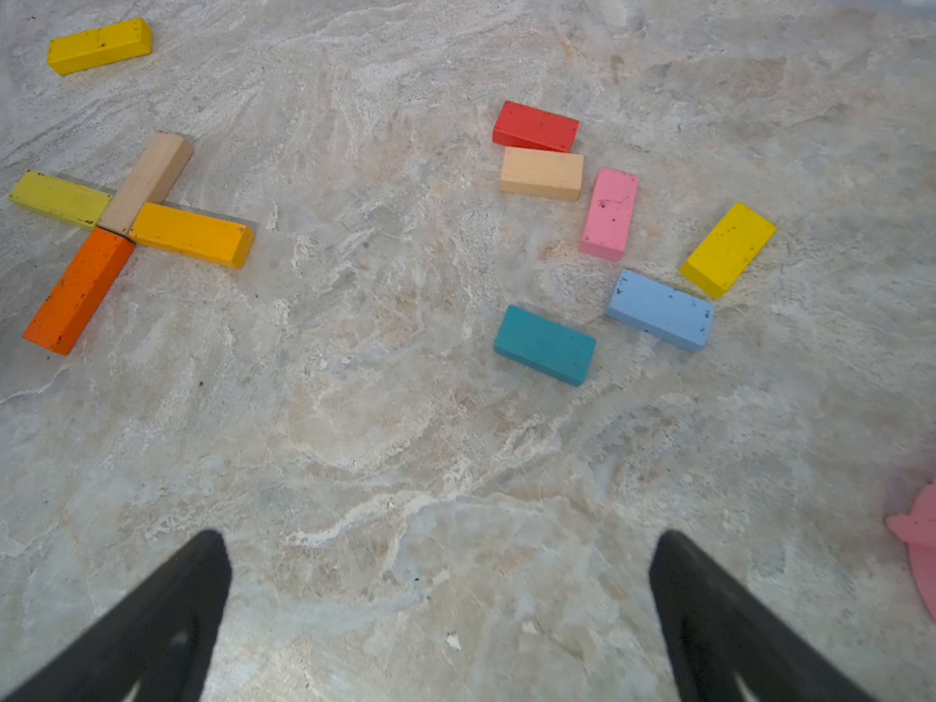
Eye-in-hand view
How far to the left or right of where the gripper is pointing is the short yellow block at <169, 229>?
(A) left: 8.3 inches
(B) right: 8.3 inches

(A) left: 8.3 inches

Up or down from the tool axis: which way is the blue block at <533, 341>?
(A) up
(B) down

(B) down

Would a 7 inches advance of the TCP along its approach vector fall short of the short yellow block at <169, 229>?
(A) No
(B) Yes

(B) Yes

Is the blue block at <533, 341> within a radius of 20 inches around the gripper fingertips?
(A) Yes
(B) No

(A) Yes

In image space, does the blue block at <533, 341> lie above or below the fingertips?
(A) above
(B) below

(A) above

